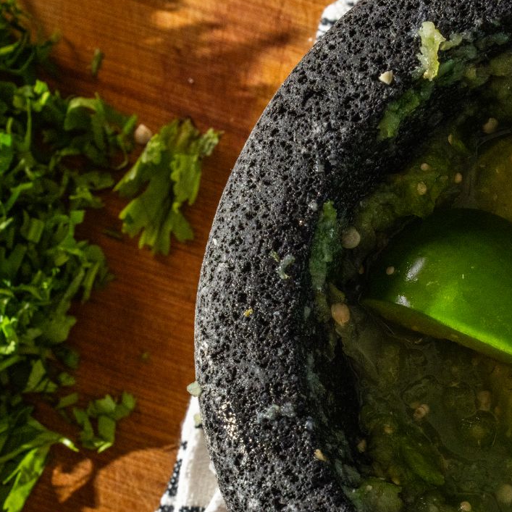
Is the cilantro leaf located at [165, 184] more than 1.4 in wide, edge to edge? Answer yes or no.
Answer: no
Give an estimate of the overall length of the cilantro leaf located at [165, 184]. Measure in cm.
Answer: 3.2
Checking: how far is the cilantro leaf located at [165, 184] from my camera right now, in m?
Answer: 0.395
